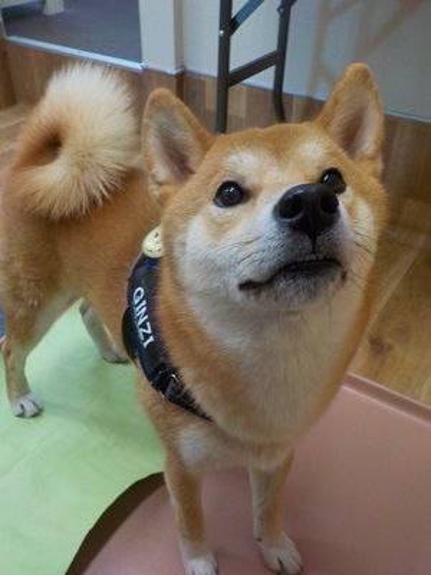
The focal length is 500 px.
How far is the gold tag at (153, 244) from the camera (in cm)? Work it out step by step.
Edge pixels: (156, 226), (158, 258)
Actual size ≈ 2.9 cm
Apparent size = sqrt((158 - 156)^2 + (258 - 226)^2) = 32 px
Distance = focal length * actual size / apparent size = 500 * 2.9 / 32 = 45.3 cm
